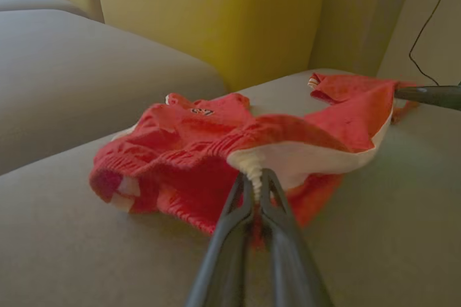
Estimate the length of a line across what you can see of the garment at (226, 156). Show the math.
Actual size ≈ 24.1 cm
Edges: (92, 169), (380, 143)
Size in the image = √((380 - 92)² + (169 - 143)²) = 289 px
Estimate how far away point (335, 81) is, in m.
0.475
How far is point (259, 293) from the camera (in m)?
0.167
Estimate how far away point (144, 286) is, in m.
0.168
